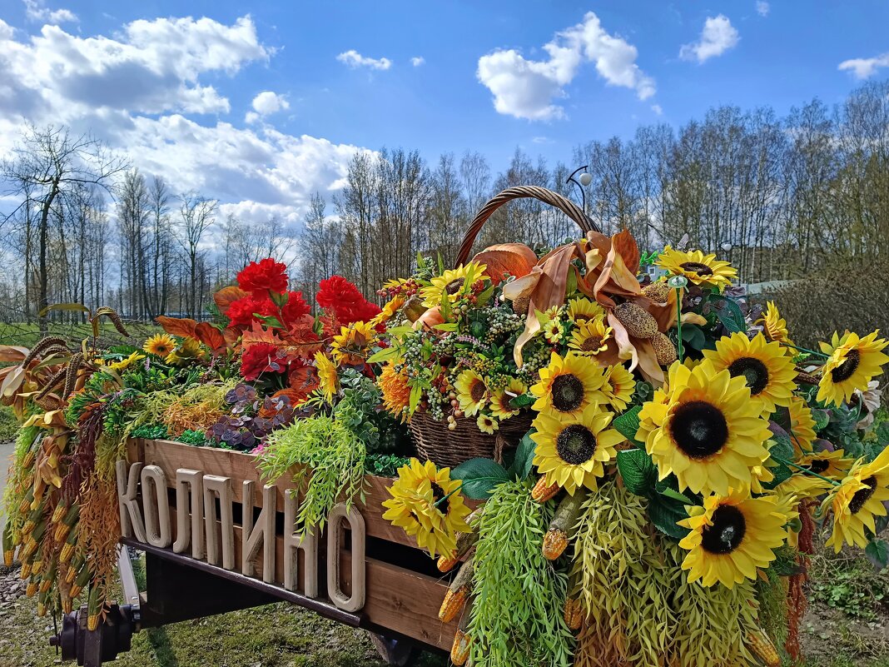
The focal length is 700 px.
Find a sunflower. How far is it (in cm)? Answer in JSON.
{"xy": [705, 430], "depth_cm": 96.5}
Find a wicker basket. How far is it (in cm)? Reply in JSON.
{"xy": [466, 428], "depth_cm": 126.2}
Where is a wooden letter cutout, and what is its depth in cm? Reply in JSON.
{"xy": [356, 558], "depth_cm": 140.7}
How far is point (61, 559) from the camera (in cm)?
198.1
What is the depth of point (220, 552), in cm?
174.5
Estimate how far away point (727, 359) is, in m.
1.103
